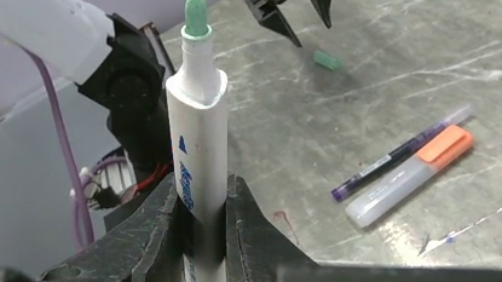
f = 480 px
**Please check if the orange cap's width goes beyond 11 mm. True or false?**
True

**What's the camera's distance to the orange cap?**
377 mm

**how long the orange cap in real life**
42 mm

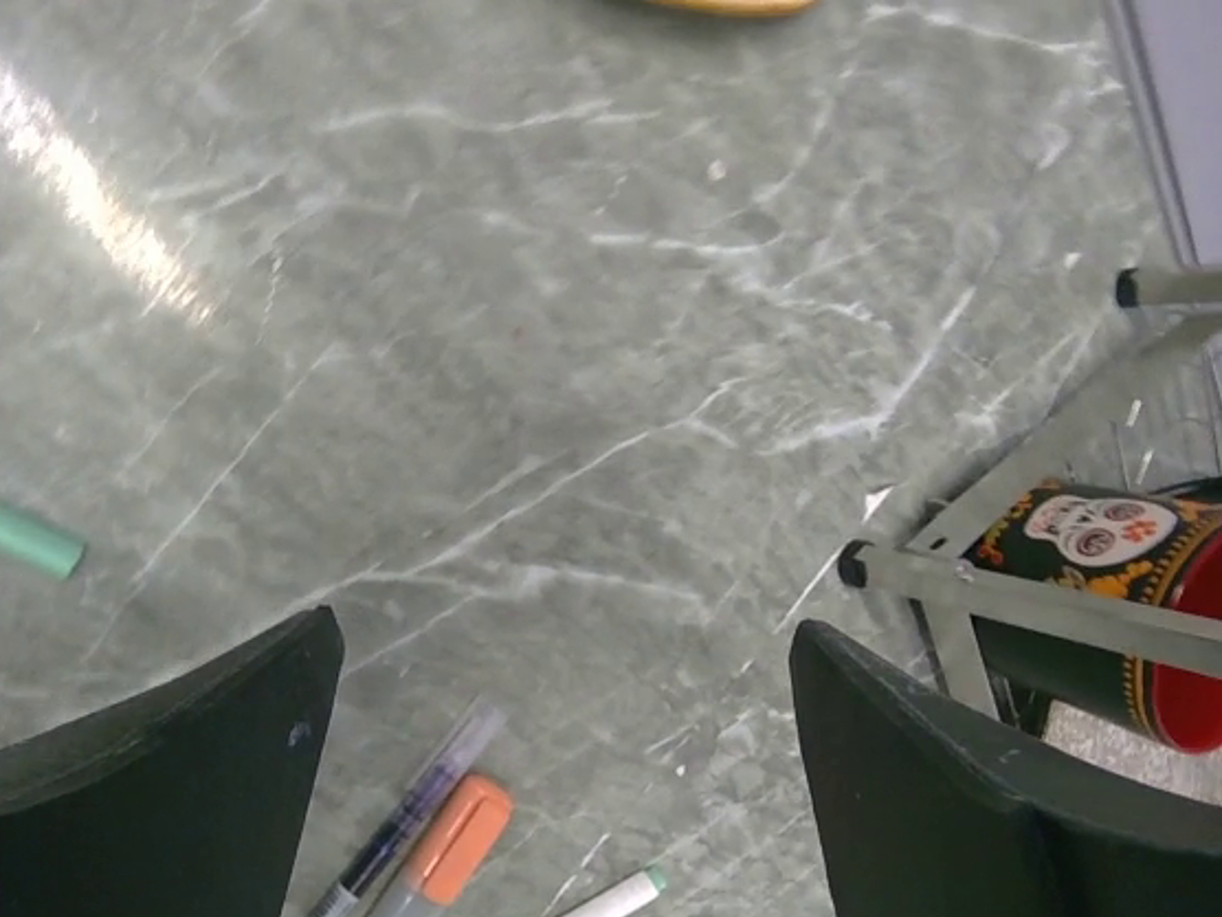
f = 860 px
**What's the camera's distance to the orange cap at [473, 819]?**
316 mm

